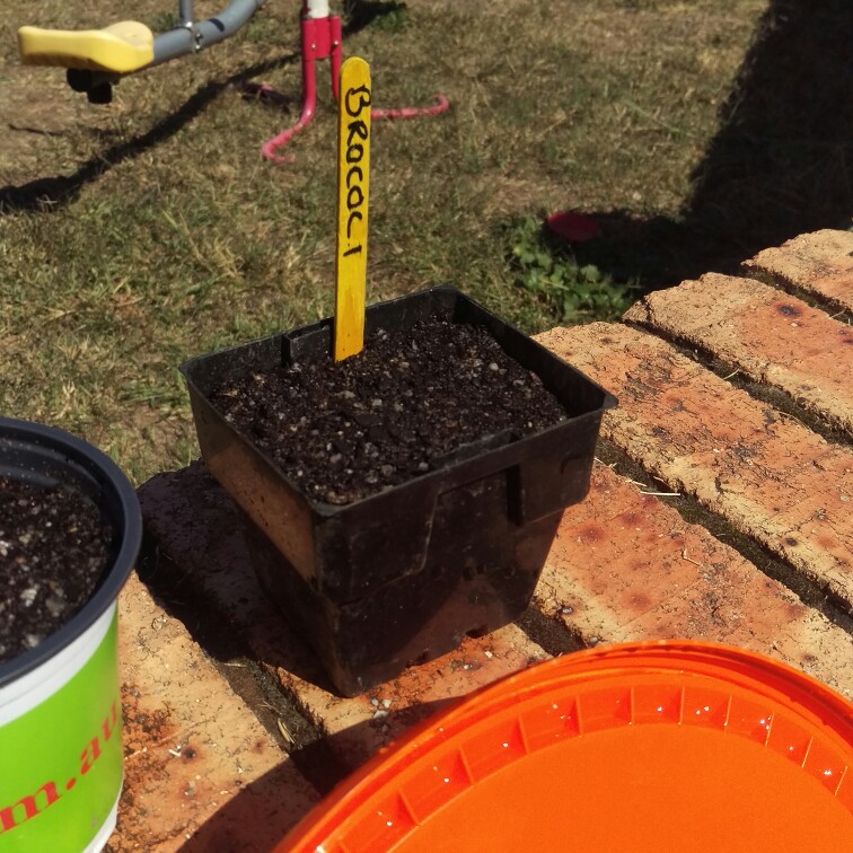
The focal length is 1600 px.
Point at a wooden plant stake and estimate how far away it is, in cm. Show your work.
Position in the image: (352, 208)
Edge pixels: (348, 357), (354, 56)
Size in pixels = √((354 - 348)² + (357 - 56)²) = 301 px
Actual size ≈ 9.1 cm
Distance = focal length · actual size / size in pixels = 1600 · 9.1 / 301 = 48.4 cm
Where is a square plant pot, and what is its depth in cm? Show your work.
Position in the image: (407, 527)
Edge pixels: (252, 541), (590, 469)
Size in pixels = √((590 - 252)² + (541 - 469)²) = 346 px
Actual size ≈ 10.4 cm
Distance = focal length · actual size / size in pixels = 1600 · 10.4 / 346 = 48.1 cm
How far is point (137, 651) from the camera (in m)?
0.522
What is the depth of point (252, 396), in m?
0.500
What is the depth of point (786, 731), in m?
0.444
